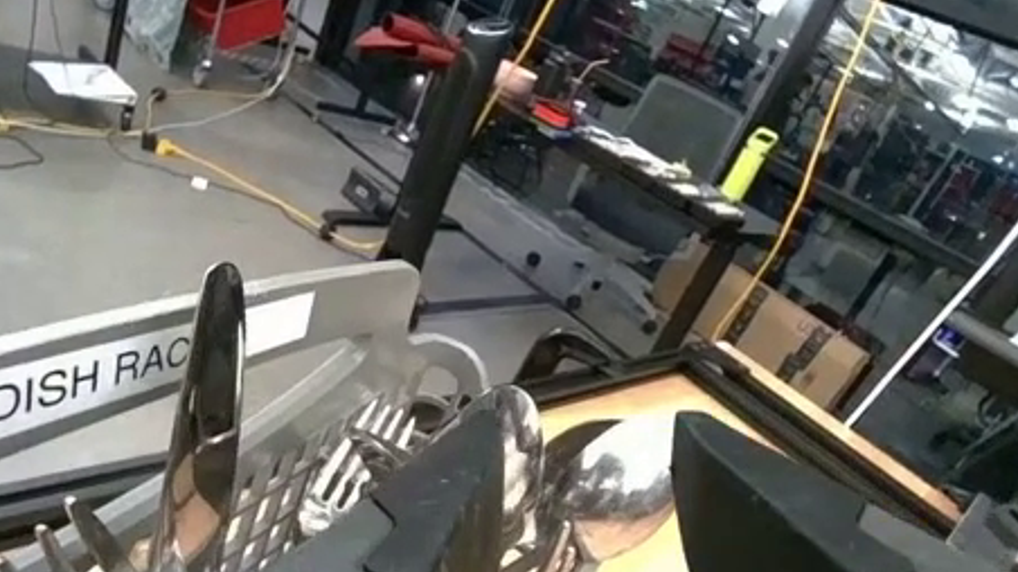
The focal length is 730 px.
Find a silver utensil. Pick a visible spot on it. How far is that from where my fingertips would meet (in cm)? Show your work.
Where the fingertips would meet: at (569, 446), depth ~ 11.0 cm
Silver utensil: at (197, 492), depth ~ 13.4 cm
Ahead = object depth - fingertip depth = 13.4 - 11.0 = 2.4 cm
Right of the fingertips ~ -6.6 cm
Down from the fingertips ~ 1.3 cm
Distance = sqrt(ahead**2 + right**2 + down**2) = sqrt(2.4**2 + (-6.6)**2 + 1.3**2) = 7.1 cm
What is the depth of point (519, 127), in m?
2.45
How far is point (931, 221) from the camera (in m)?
3.32
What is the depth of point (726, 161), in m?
3.08
